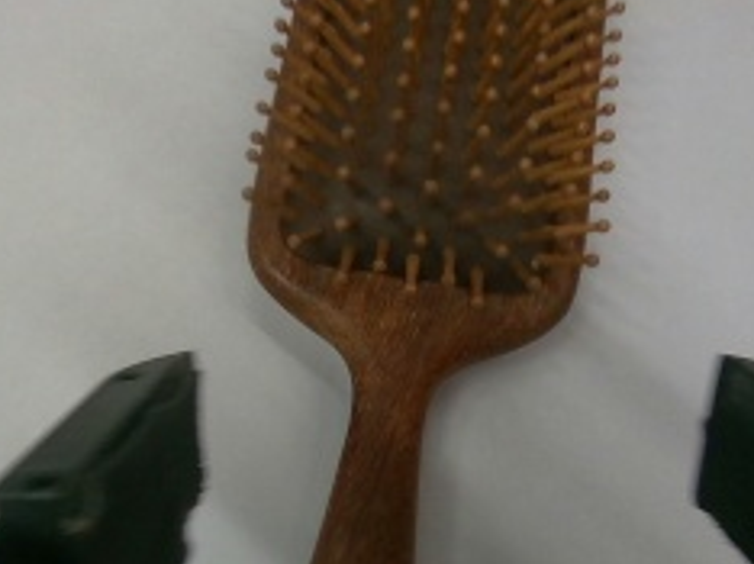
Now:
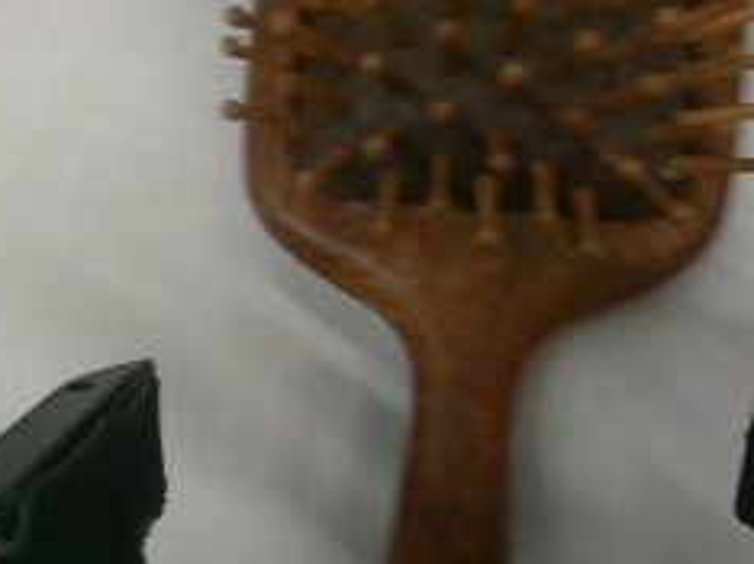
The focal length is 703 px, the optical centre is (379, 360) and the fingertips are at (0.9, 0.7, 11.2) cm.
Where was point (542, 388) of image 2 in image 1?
[446, 413]
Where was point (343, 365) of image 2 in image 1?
[299, 392]
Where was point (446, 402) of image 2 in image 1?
[376, 406]
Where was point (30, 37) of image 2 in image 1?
[98, 137]
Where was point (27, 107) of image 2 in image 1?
[88, 184]
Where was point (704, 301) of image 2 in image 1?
[562, 361]
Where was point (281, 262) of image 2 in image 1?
[265, 306]
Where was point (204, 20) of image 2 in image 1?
[225, 140]
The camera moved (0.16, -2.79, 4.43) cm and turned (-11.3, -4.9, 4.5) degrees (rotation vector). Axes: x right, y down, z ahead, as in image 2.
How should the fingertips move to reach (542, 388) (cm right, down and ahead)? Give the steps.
Same point in image 1: (446, 413)
Lens distortion: small
Corrected for the turn = (446, 413) rotated by (11.3, 4.9, -4.5) degrees = (507, 266)
Disparity in y = 266 - 388 = -122 px
Pixels from centre = 266 - 360 = -94 px
Depth = (focal length * move down - pixels from centre * move ahead) / disparity = (703 * (-2.79) - (-94) * 4.43) / (-122) = (-1961.37 - (-416.42)) / (-122) = -1544.95 / (-122) = 12.7 cm
Right of the camera = (x - centre x) * depth / focal length = (542 - 379) * 12.7 / 703 = 2.9 cm
Down from the camera = (y - centre y) * depth / focal length = (388 - 360) * 12.7 / 703 = 0.5 cm
From the fingertips = (right, down, depth) - fingertips = (2.9, 0.5, 12.7) - (0.9, 0.7, 11.2) = (2.0, -0.2, 1.5) cm
Is that point where the fingertips would close? maybe
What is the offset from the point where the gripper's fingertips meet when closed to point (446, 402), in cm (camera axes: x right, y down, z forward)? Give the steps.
Same point in image 1: (376, 406)
Lens distortion: small
Corrected for the turn = (376, 406) rotated by (11.3, 4.9, -4.5) degrees = (435, 264)
Disparity in y = 264 - 402 = -138 px
Pixels from centre = 264 - 360 = -96 px
Depth = (focal length * move down - pixels from centre * move ahead) / disparity = (703 * (-2.79) - (-96) * 4.43) / (-138) = (-1961.37 - (-425.28)) / (-138) = -1536.09 / (-138) = 11.1 cm
Right of the camera = (x - centre x) * depth / focal length = (446 - 379) * 11.1 / 703 = 1.1 cm
Down from the camera = (y - centre y) * depth / focal length = (402 - 360) * 11.1 / 703 = 0.7 cm
From the fingertips = (right, down, depth) - fingertips = (1.1, 0.7, 11.1) - (0.9, 0.7, 11.2) = (0.2, 0.0, -0.1) cm
Is that point where the fingertips would close? yes
